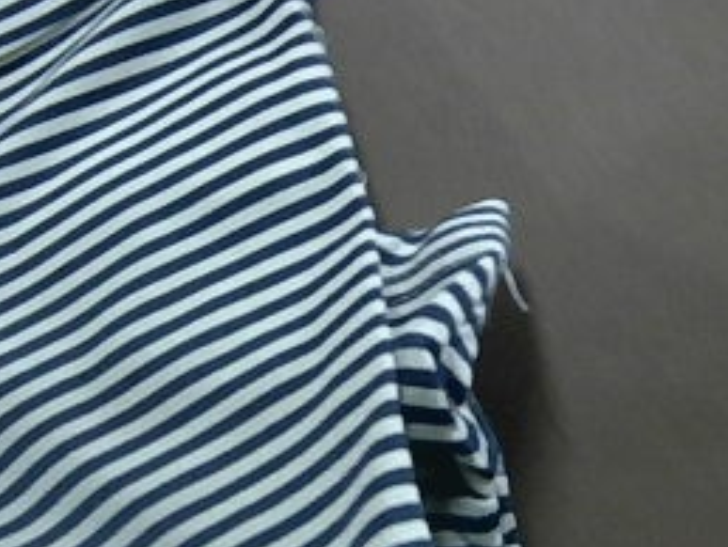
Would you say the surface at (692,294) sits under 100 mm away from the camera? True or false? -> false
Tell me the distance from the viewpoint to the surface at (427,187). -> approximately 268 mm
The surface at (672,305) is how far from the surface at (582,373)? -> approximately 22 mm
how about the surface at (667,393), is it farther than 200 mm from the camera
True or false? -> true
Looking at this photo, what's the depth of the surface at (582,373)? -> approximately 248 mm
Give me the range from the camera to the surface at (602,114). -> approximately 263 mm
